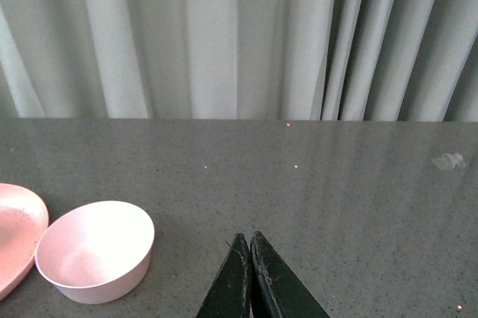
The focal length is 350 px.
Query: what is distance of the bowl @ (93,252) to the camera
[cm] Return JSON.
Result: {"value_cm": 39.7}
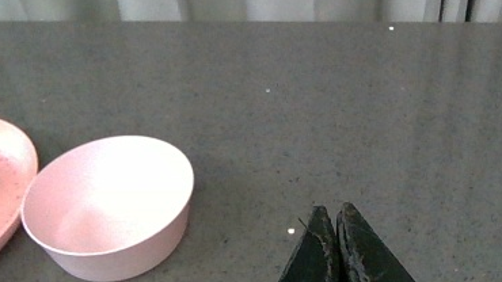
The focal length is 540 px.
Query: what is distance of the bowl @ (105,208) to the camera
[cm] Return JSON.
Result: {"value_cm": 42.1}
